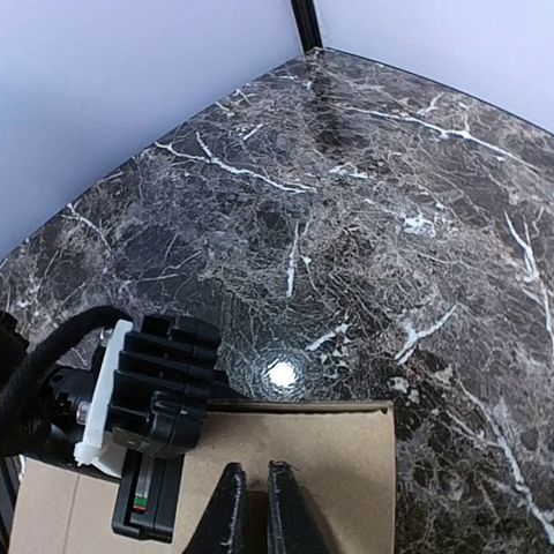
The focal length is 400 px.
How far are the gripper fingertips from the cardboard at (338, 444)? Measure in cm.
2.3 cm
